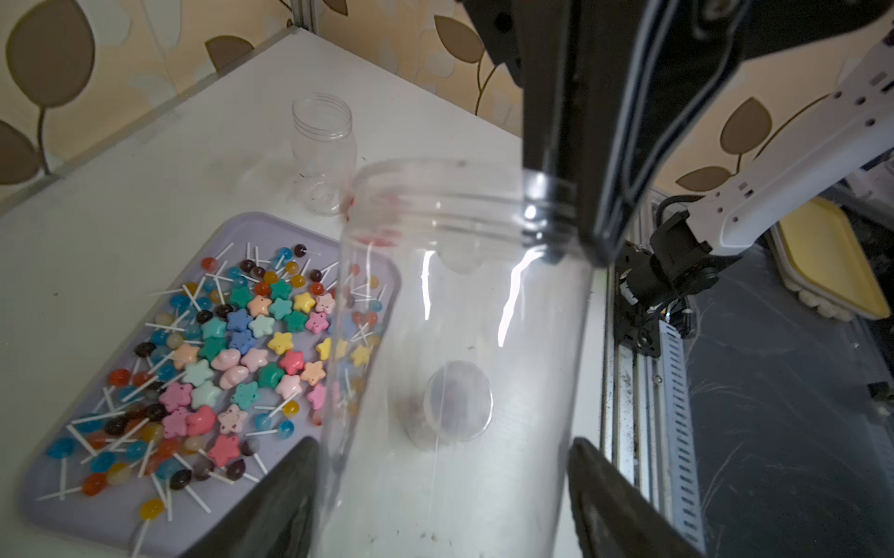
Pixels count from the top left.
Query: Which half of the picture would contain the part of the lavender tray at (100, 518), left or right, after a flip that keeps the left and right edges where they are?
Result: Left
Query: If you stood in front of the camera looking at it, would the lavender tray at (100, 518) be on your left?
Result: No
